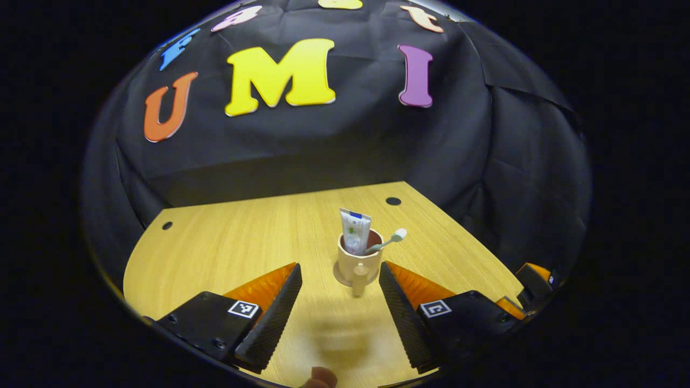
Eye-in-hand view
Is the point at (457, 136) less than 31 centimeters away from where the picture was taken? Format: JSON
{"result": false}
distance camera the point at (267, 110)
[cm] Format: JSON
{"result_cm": 39.6}
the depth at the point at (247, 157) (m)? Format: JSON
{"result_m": 0.463}
